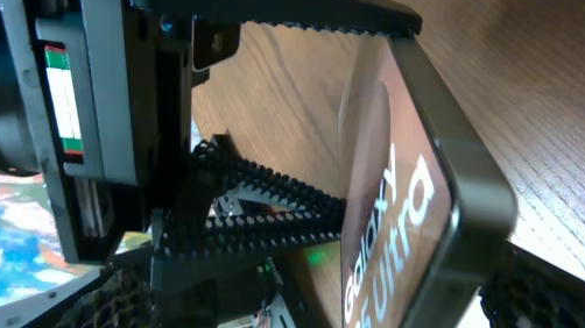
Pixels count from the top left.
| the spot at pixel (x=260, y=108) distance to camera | 18 inches. |
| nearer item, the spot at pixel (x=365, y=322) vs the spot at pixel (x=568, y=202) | The spot at pixel (x=365, y=322). |
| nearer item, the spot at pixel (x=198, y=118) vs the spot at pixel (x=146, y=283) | The spot at pixel (x=146, y=283). |
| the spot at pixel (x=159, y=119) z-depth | 5 inches. |
